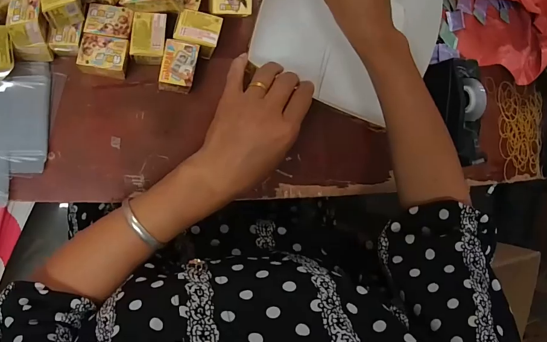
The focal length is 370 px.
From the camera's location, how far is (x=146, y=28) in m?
0.340

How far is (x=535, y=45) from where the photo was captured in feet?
1.775

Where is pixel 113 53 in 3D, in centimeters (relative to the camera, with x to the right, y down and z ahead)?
(-15.8, -11.8, 33.7)

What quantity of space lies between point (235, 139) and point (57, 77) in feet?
0.723

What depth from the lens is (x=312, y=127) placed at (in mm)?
454

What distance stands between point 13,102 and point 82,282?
21.7 cm

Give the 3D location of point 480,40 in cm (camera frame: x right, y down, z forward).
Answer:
(36.3, -21.2, 54.1)

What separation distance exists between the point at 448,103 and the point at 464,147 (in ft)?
0.208

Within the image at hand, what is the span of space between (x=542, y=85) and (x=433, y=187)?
1.617 feet

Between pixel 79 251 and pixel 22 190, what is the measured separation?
0.120m

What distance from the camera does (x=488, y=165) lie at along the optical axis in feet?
1.843

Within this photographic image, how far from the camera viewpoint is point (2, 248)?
71.7cm

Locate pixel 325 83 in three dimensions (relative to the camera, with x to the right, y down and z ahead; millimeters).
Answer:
(65, -105, 446)

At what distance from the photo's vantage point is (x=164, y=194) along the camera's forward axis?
13.14 inches

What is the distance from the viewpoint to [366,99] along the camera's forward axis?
47.3 cm

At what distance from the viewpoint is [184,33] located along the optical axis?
356 mm

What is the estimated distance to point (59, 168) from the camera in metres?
0.363
